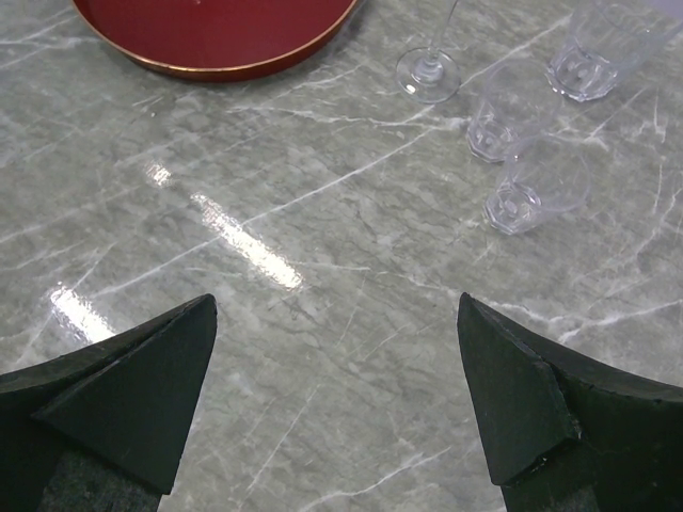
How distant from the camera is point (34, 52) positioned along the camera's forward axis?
1.318ft

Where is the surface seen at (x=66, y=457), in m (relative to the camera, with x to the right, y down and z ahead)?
(-0.049, 0.035, 0.072)

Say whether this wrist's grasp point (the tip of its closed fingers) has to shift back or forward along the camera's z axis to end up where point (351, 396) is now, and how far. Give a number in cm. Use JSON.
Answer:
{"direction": "forward", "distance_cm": 17.3}

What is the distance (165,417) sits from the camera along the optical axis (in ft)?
0.361

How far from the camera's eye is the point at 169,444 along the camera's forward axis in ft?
0.369

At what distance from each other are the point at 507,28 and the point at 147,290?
43.9cm

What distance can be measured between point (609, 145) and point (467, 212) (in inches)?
6.49

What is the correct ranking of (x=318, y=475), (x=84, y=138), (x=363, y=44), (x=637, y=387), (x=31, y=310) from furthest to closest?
(x=363, y=44), (x=84, y=138), (x=31, y=310), (x=318, y=475), (x=637, y=387)

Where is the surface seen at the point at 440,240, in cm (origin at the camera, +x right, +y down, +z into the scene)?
(7.9, -1.2, 36.4)

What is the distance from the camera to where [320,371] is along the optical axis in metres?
0.326

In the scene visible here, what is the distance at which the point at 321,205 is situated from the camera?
0.368 m

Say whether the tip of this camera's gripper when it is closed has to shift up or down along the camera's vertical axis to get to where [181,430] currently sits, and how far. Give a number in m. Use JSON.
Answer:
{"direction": "down", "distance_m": 0.033}

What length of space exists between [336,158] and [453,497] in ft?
0.952

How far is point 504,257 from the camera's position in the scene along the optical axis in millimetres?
362

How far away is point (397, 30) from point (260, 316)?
32.1 centimetres

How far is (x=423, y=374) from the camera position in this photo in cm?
32.9

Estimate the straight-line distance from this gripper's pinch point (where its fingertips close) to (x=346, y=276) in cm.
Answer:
20.1

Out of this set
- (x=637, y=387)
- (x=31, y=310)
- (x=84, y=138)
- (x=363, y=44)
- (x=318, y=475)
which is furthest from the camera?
(x=363, y=44)

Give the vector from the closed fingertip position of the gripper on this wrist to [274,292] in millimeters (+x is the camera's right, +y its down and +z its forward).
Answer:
(-56, 13, 194)

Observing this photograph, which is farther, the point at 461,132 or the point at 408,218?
the point at 461,132

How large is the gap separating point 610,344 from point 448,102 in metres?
0.260

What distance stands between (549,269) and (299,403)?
237 mm

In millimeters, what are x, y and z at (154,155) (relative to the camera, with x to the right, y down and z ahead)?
(-176, -89, 375)

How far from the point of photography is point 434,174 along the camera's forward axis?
0.383 m

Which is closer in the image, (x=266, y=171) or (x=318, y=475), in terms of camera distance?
(x=318, y=475)

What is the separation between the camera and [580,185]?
388 millimetres

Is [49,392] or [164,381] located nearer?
[49,392]
